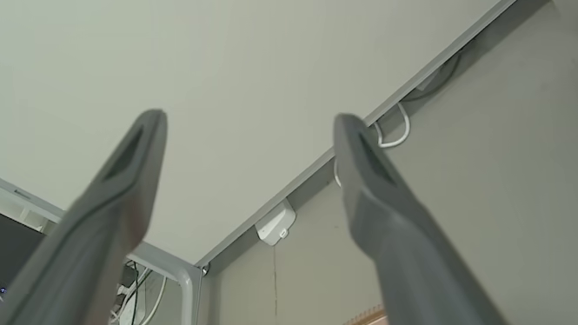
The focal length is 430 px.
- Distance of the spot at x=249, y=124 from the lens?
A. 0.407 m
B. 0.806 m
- B.
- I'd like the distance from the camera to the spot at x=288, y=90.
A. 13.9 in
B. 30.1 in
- B.
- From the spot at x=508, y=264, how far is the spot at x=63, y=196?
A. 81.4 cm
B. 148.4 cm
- A.
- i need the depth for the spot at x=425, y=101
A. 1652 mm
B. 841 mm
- B.
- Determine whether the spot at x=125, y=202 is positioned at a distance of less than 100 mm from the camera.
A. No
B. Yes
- B.
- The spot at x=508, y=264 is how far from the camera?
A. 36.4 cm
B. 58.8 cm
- B.
